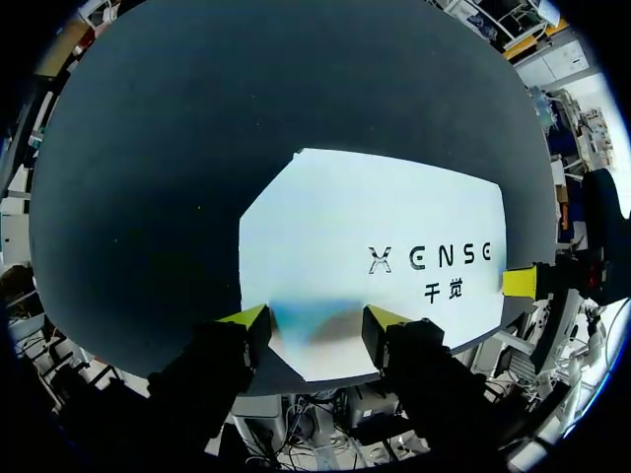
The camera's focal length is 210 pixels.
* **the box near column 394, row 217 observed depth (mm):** 128
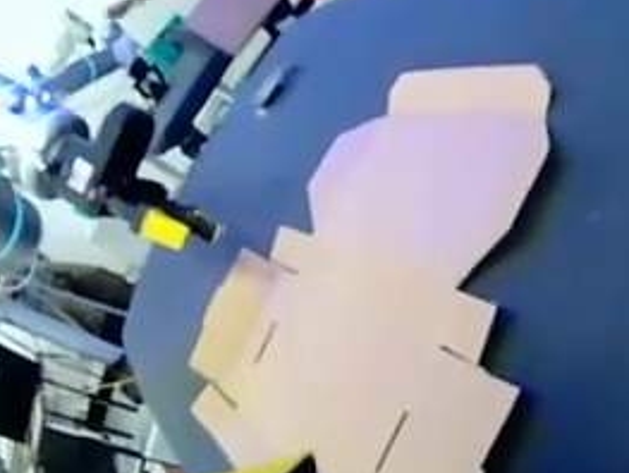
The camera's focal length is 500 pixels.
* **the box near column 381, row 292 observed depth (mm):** 370
